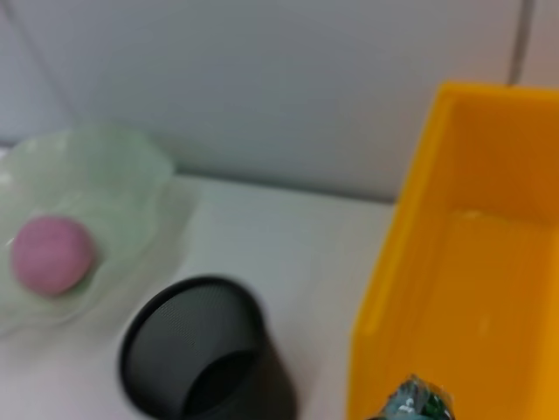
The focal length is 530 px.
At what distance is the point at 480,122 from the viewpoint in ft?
1.153

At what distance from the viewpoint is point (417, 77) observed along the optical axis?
36.0cm

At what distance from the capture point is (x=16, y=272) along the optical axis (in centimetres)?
41.8

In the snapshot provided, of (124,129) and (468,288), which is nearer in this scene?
(468,288)

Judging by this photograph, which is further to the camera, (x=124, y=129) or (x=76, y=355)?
(x=124, y=129)

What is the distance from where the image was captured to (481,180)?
38.7 centimetres

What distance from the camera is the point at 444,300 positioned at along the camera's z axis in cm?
37.5

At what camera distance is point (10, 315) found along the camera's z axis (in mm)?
447

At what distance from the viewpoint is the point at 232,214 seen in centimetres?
46.9

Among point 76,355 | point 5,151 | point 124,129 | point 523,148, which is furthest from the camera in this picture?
point 5,151

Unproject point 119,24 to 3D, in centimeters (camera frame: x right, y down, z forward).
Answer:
(-13.2, -14.8, 42.3)

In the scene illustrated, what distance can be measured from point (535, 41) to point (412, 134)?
10.5 cm

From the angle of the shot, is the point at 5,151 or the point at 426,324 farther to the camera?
the point at 5,151

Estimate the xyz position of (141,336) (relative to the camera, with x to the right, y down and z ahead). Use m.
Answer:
(-0.080, 0.069, 0.295)

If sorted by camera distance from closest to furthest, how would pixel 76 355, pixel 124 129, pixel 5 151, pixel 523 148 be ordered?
pixel 523 148
pixel 76 355
pixel 124 129
pixel 5 151

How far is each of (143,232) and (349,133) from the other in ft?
0.642

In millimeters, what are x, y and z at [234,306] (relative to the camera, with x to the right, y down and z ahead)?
(-31, 58, 323)

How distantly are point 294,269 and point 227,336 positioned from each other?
8.6 cm

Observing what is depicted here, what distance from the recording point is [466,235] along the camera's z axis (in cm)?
40.4

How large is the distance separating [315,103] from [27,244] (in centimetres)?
24.8

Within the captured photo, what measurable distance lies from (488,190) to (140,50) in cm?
29.5

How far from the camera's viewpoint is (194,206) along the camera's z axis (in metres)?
0.484

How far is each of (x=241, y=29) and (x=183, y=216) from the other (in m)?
0.176
